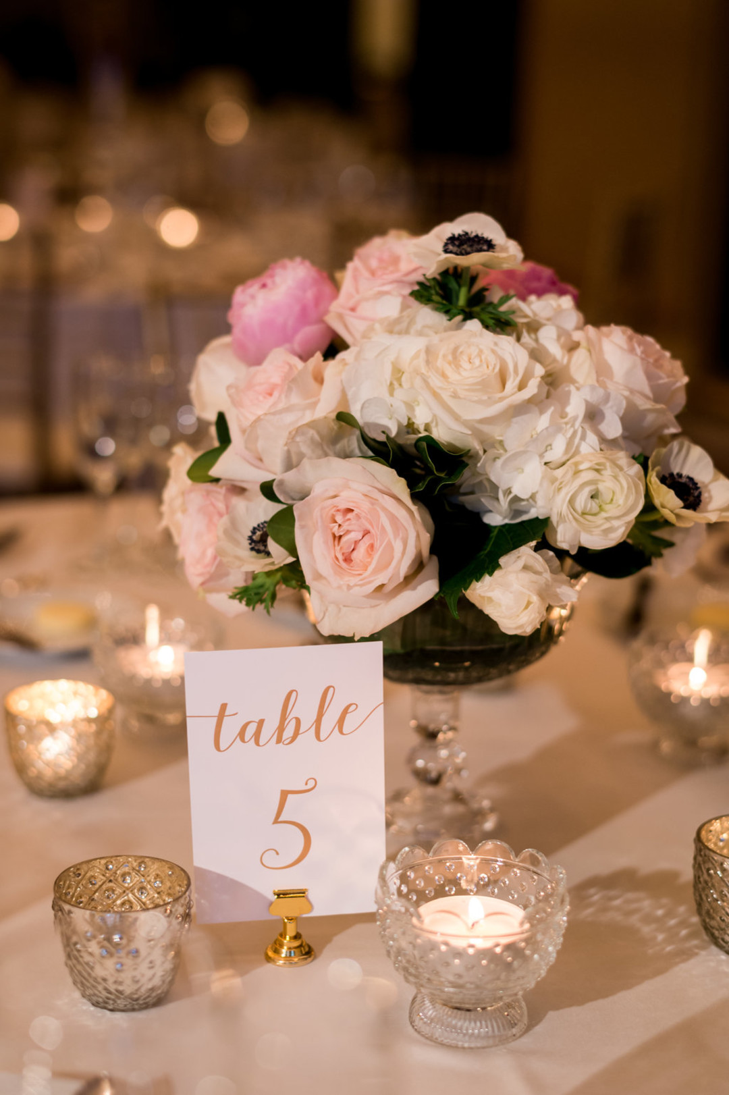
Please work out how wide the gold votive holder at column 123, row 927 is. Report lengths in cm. 7.1
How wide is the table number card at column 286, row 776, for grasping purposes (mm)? 114
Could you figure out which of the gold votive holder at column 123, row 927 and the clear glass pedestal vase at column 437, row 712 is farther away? clear glass pedestal vase
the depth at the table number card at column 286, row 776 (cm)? 101.8
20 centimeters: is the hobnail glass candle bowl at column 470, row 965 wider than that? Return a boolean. False
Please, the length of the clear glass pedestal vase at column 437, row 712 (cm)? 16.4
